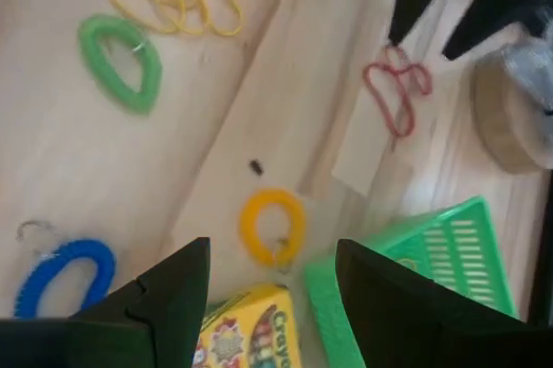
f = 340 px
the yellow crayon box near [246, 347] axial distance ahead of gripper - 6 cm
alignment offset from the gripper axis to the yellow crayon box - Left 1 cm, then down 9 cm
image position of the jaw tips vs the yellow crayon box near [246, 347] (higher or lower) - Higher
